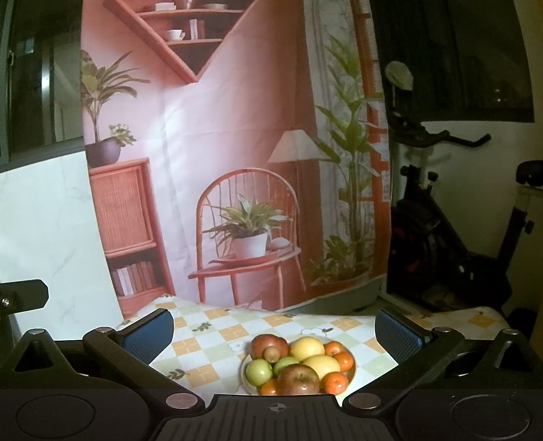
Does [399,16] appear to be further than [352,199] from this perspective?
Yes

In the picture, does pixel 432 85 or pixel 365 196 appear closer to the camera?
pixel 365 196

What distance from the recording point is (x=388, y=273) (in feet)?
5.287

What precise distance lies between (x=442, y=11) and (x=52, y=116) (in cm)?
222.0

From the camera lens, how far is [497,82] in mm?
1150

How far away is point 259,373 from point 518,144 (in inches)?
56.08

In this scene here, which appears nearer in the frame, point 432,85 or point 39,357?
point 39,357

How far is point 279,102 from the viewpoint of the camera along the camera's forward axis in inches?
44.46

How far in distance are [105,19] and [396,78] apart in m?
1.600

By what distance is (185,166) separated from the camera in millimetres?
1031

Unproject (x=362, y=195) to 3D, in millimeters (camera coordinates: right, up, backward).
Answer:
(411, 114, -1370)

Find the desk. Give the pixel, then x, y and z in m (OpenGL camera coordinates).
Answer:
(213,341), at (-0.128, -0.263, -0.634)

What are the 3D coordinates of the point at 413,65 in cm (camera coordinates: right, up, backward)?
(88.8, 99.3, -164.1)

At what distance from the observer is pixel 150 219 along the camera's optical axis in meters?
1.006

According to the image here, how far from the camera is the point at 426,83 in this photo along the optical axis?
1.594m

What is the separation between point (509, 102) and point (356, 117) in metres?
0.823

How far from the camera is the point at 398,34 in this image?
5.475 ft

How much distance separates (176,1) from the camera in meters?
0.888
